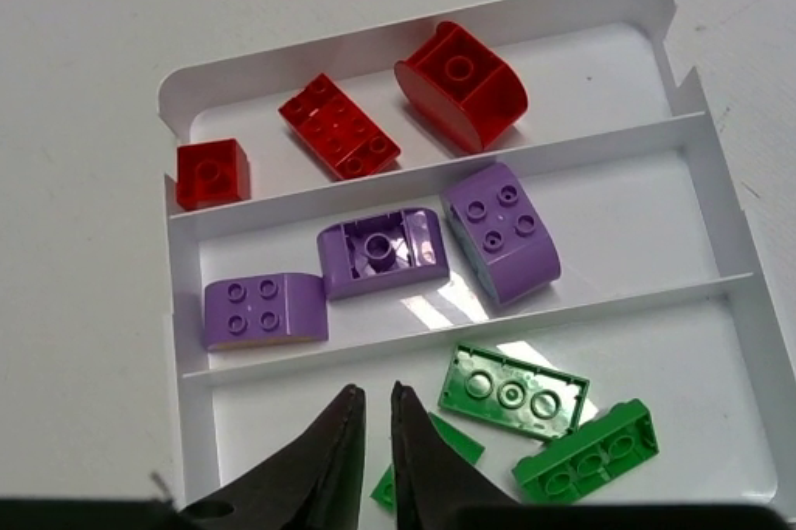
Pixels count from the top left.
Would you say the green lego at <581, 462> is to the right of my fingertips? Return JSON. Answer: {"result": true}
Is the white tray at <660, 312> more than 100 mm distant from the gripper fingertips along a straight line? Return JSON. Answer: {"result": true}
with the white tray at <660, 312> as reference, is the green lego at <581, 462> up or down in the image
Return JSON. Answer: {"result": "down"}
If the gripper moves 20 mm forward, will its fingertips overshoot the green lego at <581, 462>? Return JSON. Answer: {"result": false}
